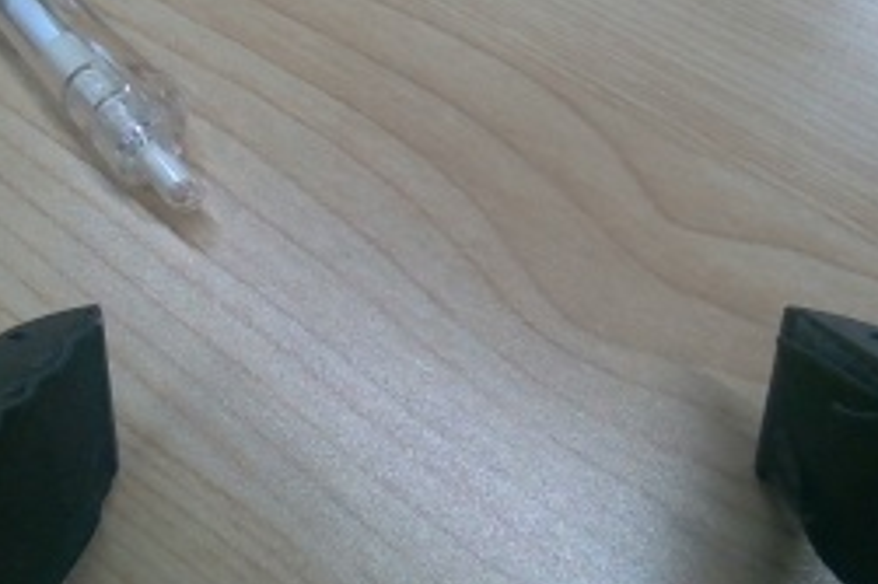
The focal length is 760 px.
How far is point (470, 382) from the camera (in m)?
0.107
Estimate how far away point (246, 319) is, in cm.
11.2
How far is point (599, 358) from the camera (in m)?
0.109
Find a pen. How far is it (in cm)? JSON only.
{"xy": [110, 92], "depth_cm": 11.8}
